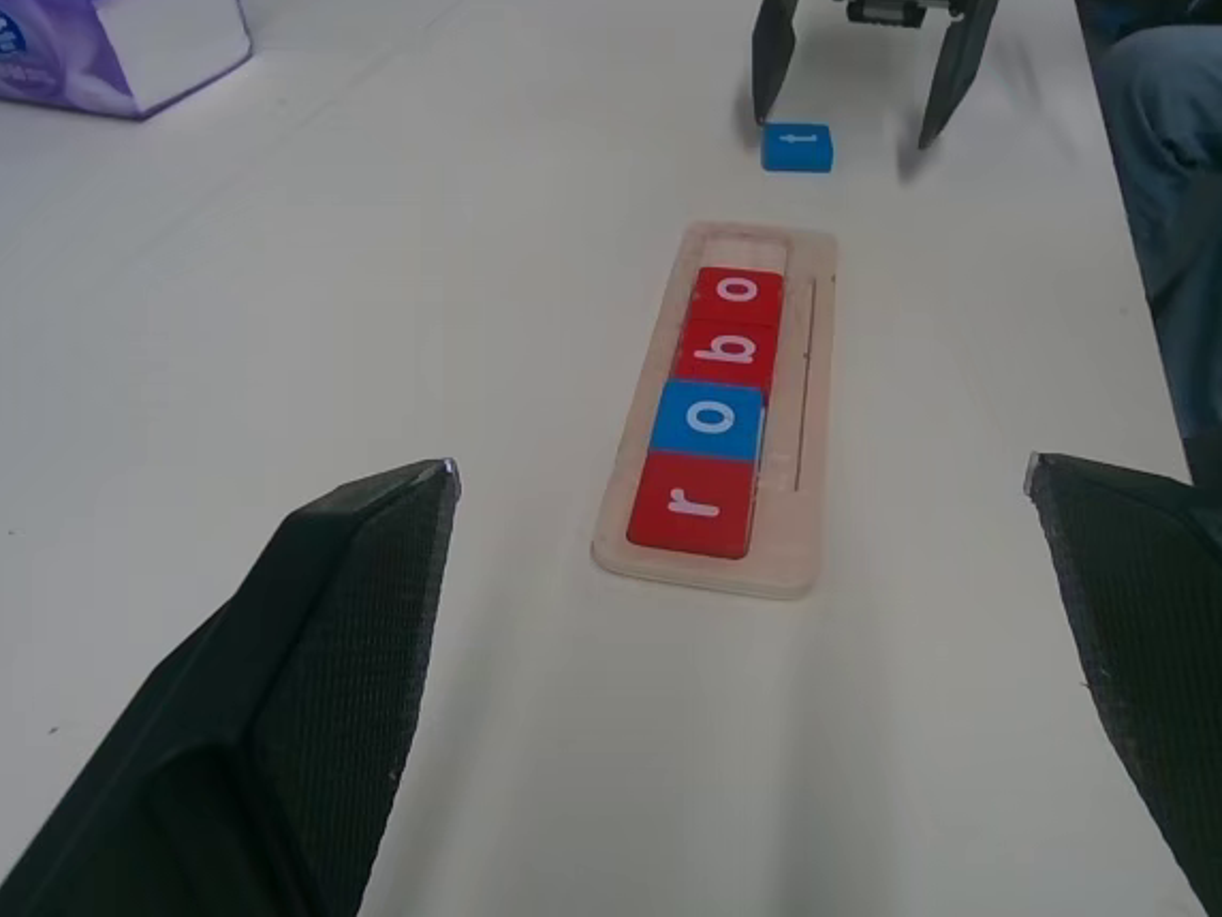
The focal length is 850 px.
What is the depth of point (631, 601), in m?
0.19
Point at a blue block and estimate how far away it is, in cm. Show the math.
Position in the image: (706, 420)
Opposite edges: (659, 414), (759, 425)
Span in the image = sqrt((759 - 659)^2 + (425 - 414)^2) = 101 px
Physical span ≈ 2.6 cm
Depth = focal length * physical span / span in the image = 850 * 2.6 / 101 = 21.9 cm
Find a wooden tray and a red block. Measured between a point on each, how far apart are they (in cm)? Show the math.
Wooden tray: at (782, 563), depth ≈ 19.7 cm
Red block: at (691, 509), depth ≈ 20.4 cm
Offset in the image plane ≈ 2.4 cm
Depth offset = 20.4 - 19.7 = 0.7 cm
Total distance = sqrt(offset in the image plane^2 + depth offset^2) = sqrt(2.4^2 + 0.7^2) = 2.5 cm
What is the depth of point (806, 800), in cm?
16.2
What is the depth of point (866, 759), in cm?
16.8
